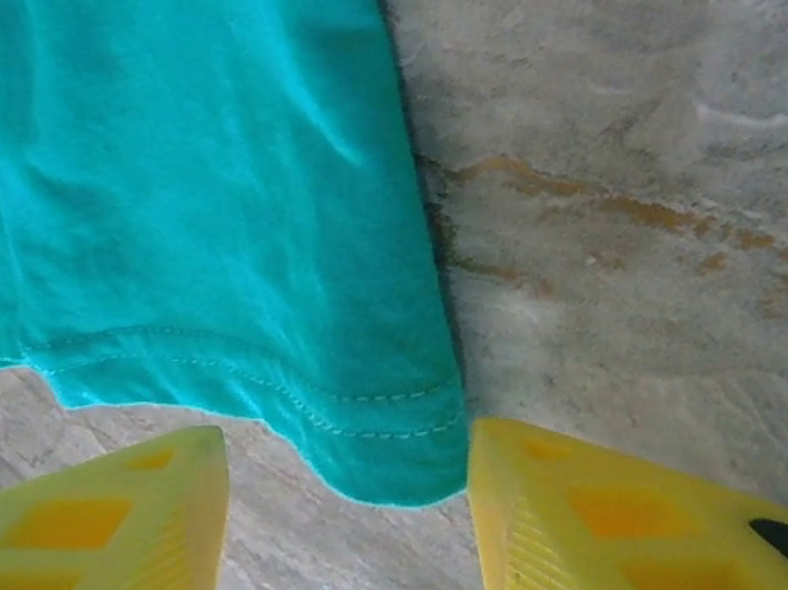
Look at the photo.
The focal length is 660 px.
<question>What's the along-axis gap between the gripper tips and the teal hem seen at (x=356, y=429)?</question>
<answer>0.4in.</answer>
